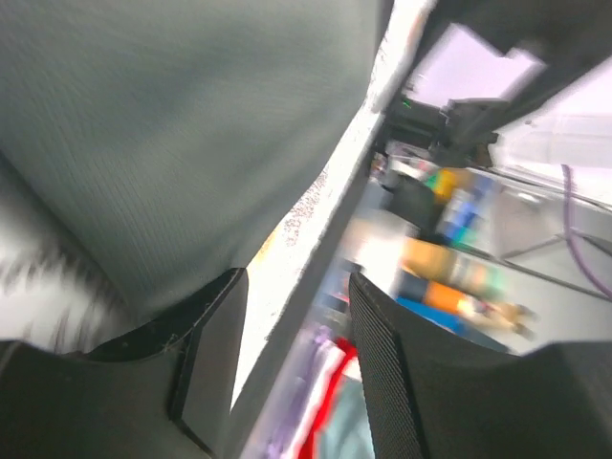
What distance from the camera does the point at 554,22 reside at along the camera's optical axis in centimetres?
20.3

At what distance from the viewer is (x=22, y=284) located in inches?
3.01

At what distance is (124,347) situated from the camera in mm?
73

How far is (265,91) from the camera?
0.133m

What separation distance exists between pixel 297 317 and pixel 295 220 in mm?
155

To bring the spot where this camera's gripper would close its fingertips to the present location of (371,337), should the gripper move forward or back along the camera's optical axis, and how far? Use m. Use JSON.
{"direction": "back", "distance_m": 0.050}

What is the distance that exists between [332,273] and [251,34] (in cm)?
37.5

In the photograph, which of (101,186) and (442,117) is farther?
(442,117)

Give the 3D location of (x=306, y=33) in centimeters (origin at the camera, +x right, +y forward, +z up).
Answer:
(0.3, 14.4, 7.7)

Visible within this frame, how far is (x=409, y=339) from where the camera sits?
0.261 ft

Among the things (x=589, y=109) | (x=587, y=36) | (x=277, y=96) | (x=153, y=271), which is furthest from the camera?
(x=589, y=109)

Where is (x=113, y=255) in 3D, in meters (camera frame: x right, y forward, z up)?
(-0.048, 0.097, -0.006)

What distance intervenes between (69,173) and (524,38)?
0.251 meters

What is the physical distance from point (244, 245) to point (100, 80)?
0.095 metres

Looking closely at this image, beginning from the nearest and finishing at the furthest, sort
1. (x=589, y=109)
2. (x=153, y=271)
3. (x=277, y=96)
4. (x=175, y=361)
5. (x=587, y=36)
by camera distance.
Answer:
(x=175, y=361), (x=153, y=271), (x=277, y=96), (x=587, y=36), (x=589, y=109)

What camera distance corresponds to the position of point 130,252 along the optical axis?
0.101 m

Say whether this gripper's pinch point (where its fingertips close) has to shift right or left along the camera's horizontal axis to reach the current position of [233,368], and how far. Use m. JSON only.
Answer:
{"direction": "left", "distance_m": 0.020}

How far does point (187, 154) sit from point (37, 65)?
47 mm

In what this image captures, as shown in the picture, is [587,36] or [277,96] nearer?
[277,96]

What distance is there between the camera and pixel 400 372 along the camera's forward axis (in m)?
0.072

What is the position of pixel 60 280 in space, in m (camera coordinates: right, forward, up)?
(-0.054, 0.085, -0.011)

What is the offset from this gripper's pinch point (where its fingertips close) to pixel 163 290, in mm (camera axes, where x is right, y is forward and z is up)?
(-42, -29, 0)

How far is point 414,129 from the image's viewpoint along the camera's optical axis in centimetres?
52.6

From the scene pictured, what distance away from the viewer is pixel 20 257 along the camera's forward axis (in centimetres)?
7.4

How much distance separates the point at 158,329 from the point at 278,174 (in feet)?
0.311

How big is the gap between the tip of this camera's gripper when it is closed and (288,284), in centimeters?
13.7

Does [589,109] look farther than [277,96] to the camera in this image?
Yes
